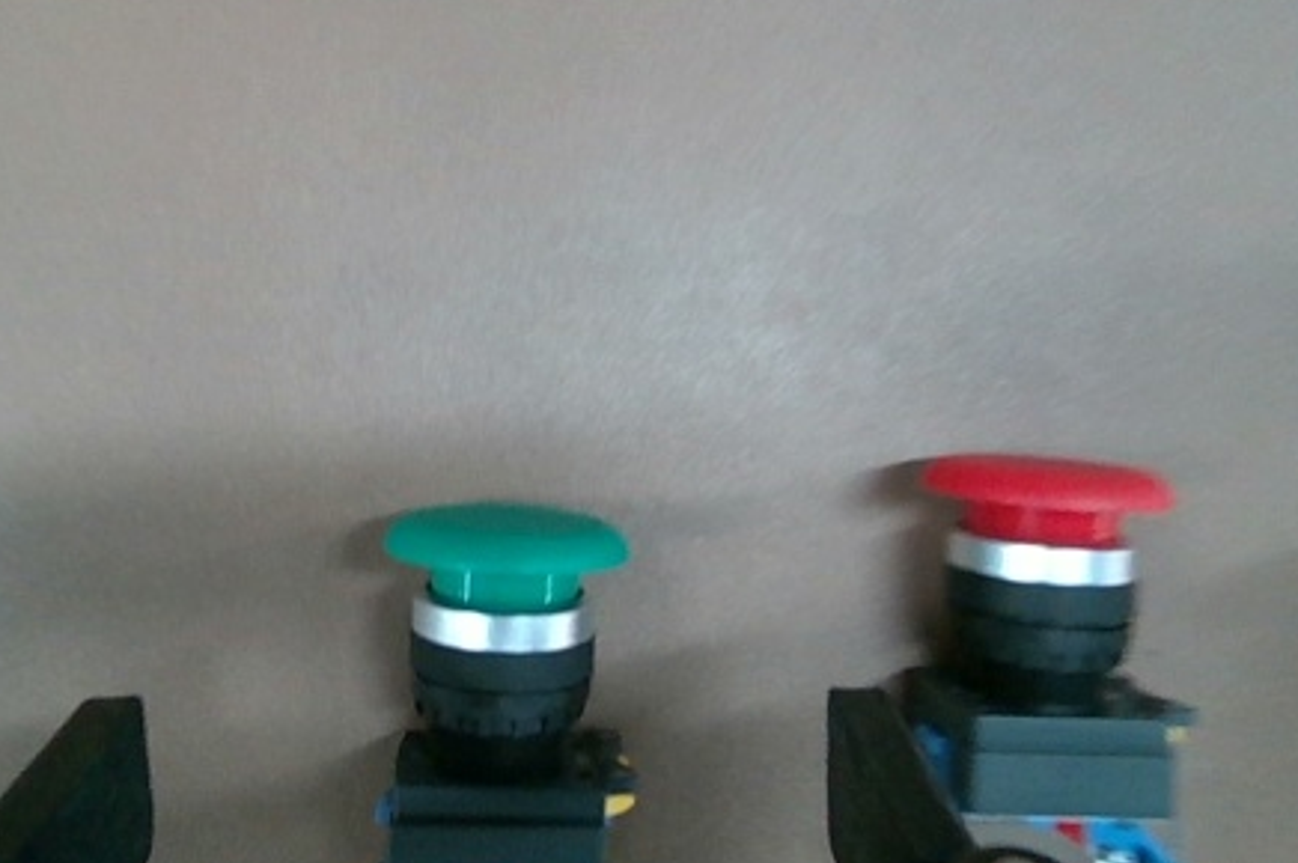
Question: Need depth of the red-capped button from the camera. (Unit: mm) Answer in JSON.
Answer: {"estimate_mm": 178}

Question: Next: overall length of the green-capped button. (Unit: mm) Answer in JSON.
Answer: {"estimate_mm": 35}

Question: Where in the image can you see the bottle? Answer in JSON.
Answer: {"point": null}

